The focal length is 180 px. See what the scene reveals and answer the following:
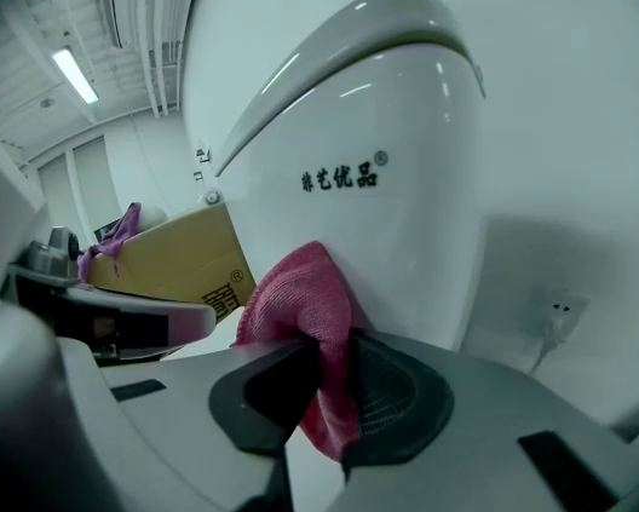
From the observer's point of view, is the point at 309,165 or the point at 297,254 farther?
the point at 297,254

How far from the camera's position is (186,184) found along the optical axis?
2.91 metres

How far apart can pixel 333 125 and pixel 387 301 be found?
8.8cm

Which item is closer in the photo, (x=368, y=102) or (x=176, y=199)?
(x=368, y=102)

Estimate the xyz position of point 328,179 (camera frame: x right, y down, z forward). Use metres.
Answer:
(0.004, -0.035, 0.078)

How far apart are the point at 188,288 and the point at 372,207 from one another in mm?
481

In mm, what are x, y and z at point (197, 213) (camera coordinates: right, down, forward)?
(-277, -90, 371)

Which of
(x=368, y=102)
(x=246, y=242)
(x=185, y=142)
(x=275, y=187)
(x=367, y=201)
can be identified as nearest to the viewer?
(x=368, y=102)

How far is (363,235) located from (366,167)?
2.9 centimetres

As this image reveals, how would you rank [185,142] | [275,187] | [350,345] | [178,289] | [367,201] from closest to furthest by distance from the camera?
[367,201]
[350,345]
[275,187]
[178,289]
[185,142]

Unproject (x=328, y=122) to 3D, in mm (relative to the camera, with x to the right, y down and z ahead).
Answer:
(3, -54, 63)

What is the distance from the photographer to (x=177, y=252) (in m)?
0.36

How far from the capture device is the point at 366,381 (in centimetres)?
8.1

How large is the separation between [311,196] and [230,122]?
0.94 metres

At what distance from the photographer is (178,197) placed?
2893 millimetres

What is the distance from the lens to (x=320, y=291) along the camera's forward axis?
100 mm

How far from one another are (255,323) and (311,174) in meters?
0.09

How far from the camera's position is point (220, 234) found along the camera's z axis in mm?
415

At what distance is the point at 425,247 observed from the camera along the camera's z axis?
5.9 centimetres

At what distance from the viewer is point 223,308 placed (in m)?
0.46

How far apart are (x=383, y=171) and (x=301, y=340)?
87 mm

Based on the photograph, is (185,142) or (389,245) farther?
(185,142)

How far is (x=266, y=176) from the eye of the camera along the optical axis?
0.426 feet
